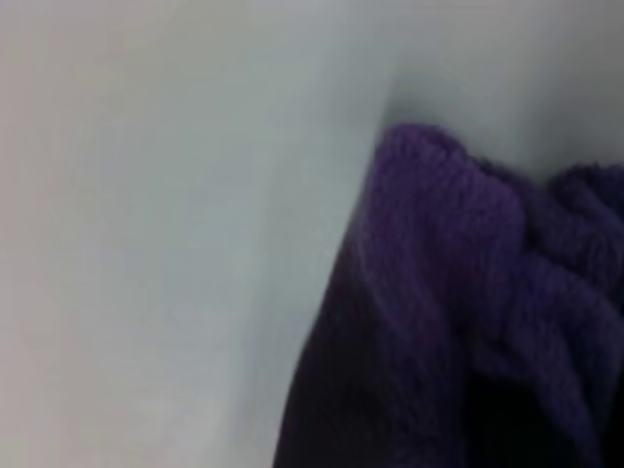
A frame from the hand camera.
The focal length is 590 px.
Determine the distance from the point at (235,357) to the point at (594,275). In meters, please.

roughly 0.072 meters

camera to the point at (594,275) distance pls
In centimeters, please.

roughly 10.0 centimeters

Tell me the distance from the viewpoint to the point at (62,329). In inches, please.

roughly 5.1 inches

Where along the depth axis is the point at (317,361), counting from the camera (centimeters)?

roughly 11.6 centimeters

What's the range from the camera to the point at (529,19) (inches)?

roughly 4.4 inches

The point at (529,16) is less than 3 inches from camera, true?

nope

